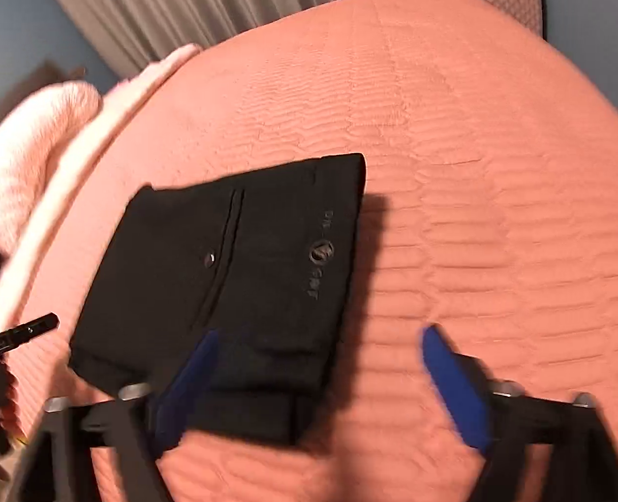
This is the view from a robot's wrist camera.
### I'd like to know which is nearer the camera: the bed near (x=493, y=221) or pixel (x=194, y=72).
The bed near (x=493, y=221) is nearer.

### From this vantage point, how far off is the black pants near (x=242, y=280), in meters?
Looks like 0.207 m.

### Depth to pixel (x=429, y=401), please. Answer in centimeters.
That's 15.0 cm.

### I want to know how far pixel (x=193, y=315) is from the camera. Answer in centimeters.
Maybe 20.7 cm.

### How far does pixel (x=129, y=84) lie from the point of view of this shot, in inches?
42.7 in.

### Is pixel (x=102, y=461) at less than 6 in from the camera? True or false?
False.

